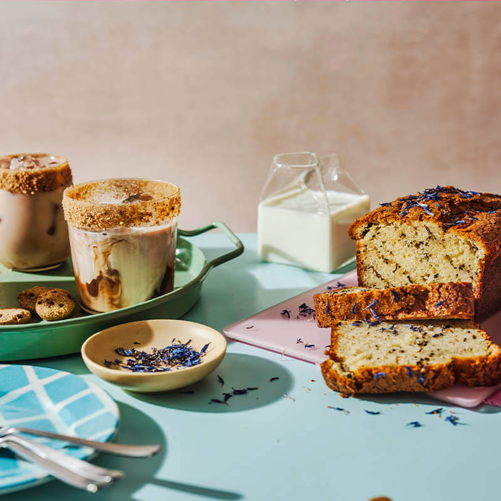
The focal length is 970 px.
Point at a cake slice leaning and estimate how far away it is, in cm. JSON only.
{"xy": [396, 303], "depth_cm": 67.5}
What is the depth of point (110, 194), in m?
0.736
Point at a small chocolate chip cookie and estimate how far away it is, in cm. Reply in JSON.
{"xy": [54, 304], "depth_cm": 68.7}
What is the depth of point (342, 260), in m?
0.867
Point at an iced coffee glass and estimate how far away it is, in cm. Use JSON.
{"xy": [121, 240], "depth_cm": 67.7}
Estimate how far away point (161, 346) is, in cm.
64.4
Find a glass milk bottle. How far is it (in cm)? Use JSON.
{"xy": [309, 211], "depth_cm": 85.4}
